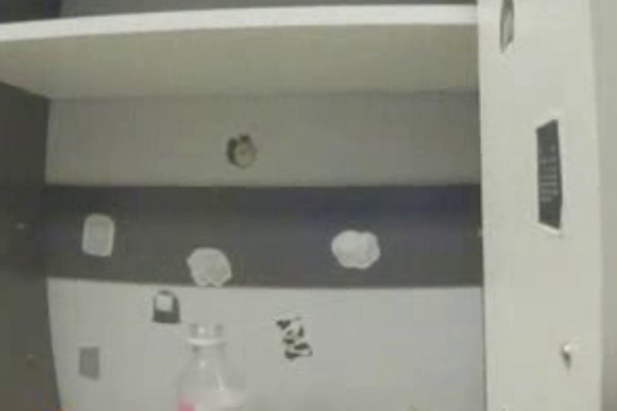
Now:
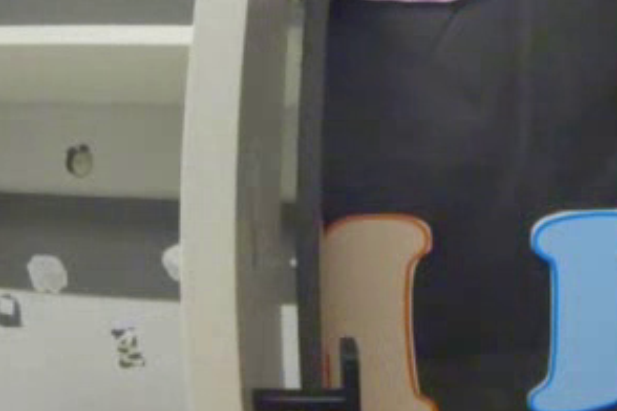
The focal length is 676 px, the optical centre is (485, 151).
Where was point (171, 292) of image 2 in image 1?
[339, 280]
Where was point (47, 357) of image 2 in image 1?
[207, 352]
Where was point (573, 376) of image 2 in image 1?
out of view
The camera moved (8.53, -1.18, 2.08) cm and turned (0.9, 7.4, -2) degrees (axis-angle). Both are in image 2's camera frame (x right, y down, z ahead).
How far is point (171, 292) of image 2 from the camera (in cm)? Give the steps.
Same point in image 1: (339, 280)
Lens distortion: too large to triangulate
Depth by eye ≈ 66.4 cm
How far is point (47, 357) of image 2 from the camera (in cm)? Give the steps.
Same point in image 1: (207, 352)
Lens distortion: too large to triangulate
Depth by eye ≈ 60.4 cm
